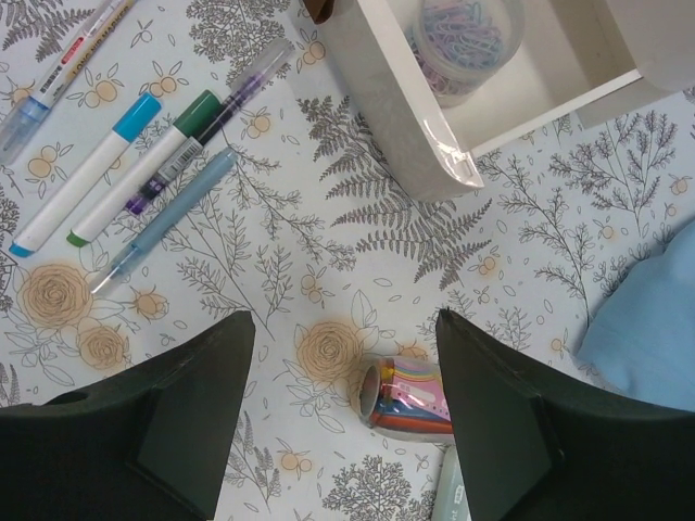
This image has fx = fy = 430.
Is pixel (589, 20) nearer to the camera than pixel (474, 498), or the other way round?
Pixel (474, 498)

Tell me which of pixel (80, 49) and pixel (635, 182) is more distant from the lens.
Pixel (635, 182)

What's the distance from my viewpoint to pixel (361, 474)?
About 287 millimetres

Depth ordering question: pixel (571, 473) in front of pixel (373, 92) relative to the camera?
Yes

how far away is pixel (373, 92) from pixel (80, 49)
About 172 millimetres

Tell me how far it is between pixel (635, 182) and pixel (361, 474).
About 285 millimetres

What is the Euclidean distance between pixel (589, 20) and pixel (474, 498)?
About 317 millimetres

